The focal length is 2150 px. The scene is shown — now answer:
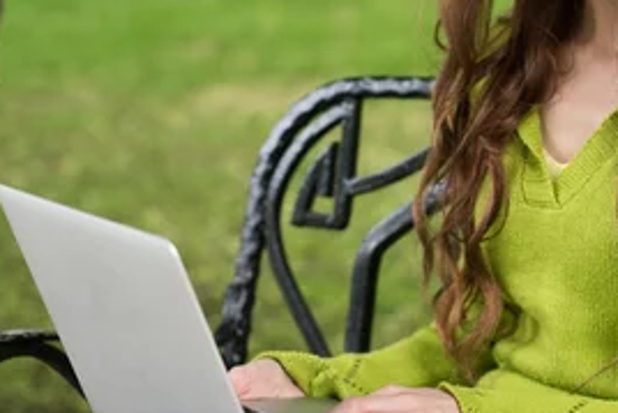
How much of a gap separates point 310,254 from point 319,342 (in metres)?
3.62

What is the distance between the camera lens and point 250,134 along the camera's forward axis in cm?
739

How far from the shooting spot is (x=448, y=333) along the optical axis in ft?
7.26

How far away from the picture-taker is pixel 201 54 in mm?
8413

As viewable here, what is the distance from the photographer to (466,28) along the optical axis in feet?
7.49

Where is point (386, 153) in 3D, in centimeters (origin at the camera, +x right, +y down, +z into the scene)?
(26, -18, 713)

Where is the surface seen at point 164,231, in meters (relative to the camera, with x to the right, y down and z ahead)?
(-0.43, 0.08, 6.48)

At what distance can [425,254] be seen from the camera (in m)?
2.28

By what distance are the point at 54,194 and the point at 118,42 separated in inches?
78.1

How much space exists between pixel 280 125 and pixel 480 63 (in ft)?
1.31

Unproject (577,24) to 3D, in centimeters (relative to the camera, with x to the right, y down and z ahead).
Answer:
(28, -19, 227)

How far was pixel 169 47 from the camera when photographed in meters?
8.56

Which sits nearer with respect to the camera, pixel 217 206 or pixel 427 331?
pixel 427 331

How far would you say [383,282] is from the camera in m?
6.05

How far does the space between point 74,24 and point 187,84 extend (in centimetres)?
109

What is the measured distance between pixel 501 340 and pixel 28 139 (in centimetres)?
538

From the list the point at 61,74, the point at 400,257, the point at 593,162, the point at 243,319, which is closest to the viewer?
the point at 593,162

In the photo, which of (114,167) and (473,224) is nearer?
(473,224)

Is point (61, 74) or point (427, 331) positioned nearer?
point (427, 331)

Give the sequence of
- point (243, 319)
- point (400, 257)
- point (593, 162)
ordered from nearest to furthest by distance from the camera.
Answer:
point (593, 162) < point (243, 319) < point (400, 257)

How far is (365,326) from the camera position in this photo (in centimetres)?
262

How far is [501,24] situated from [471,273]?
30cm

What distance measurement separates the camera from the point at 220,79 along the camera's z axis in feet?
26.6
